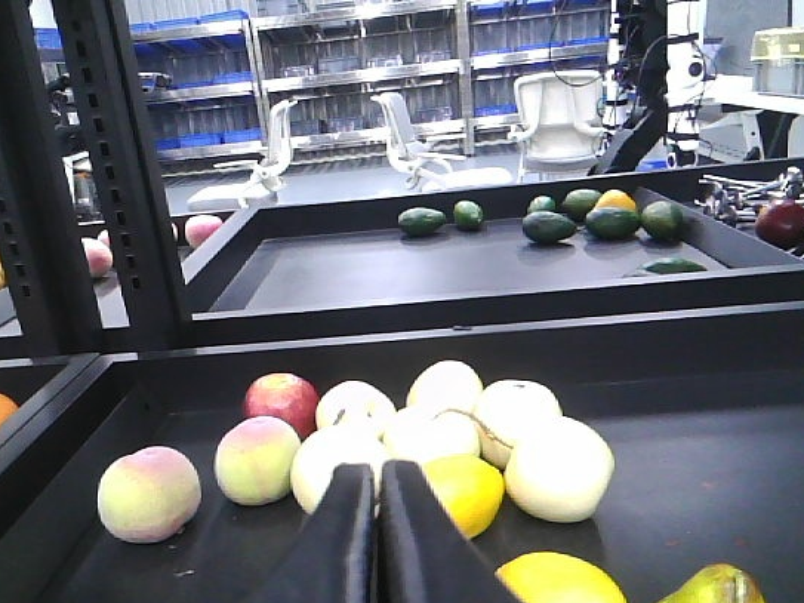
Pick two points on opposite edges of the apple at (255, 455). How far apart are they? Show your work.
Real size ≈ 8.0 cm
Opposite edges: (245, 505), (264, 415)
Size in the image = sqrt((264 - 245)^2 + (505 - 415)^2) = 92 px
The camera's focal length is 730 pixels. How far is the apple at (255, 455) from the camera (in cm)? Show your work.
Depth = focal length * real size / size in the image = 730 * 8.0 / 92 = 63.5 cm
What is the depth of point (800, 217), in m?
1.126
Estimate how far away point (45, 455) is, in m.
0.675
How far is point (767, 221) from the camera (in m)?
1.133
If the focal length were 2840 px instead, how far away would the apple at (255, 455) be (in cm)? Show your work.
Depth = focal length * real size / size in the image = 2840 * 8.0 / 92 = 247.0 cm
